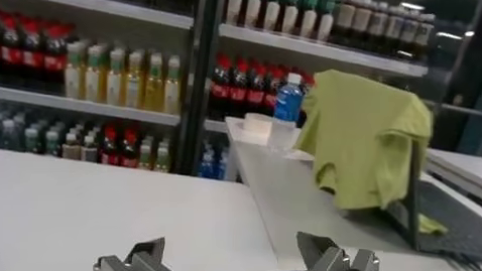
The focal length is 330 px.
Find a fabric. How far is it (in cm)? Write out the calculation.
Pixel: (368, 117)
Endpoints: (340, 206), (379, 82)
Span in the image = √((379 − 340)² + (206 − 82)²) = 130 px
Physical span ≈ 21.1 cm
Distance = focal length × physical span ÷ span in the image = 330 × 21.1 ÷ 130 = 53.6 cm
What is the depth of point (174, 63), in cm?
124.4
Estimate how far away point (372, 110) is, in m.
0.503
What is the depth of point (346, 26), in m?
1.282
